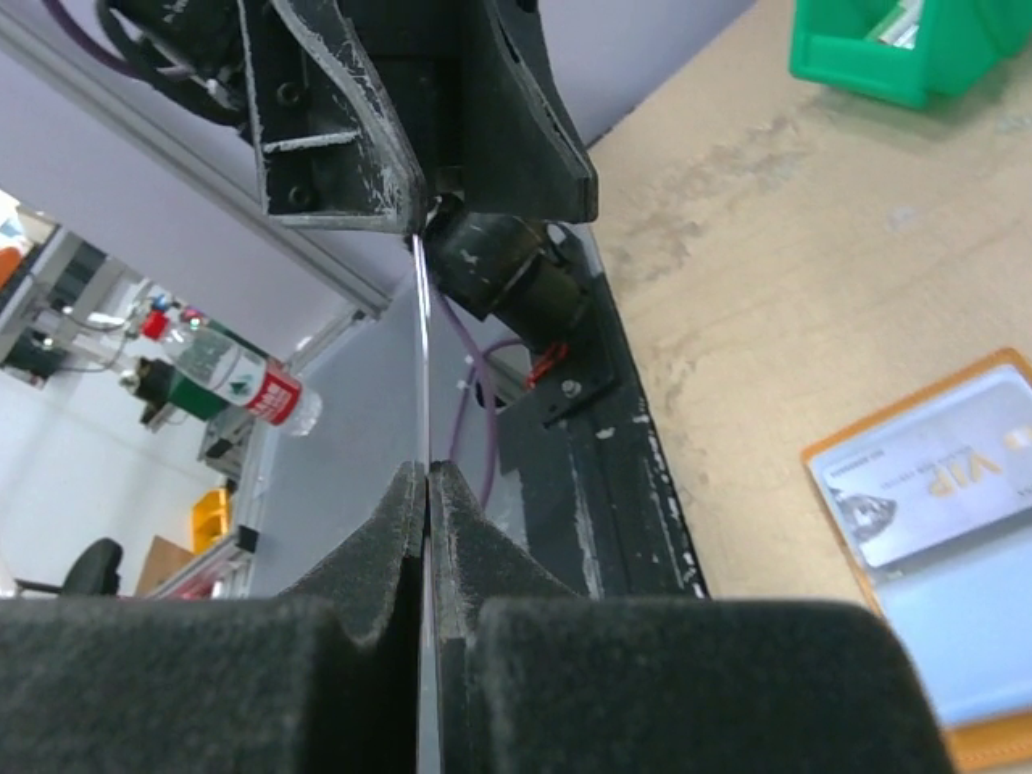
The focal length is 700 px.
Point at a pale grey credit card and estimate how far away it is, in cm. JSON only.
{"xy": [984, 460], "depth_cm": 29.3}
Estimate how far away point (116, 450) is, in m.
2.895
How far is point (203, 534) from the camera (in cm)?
282.9
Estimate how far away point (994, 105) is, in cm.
39.1
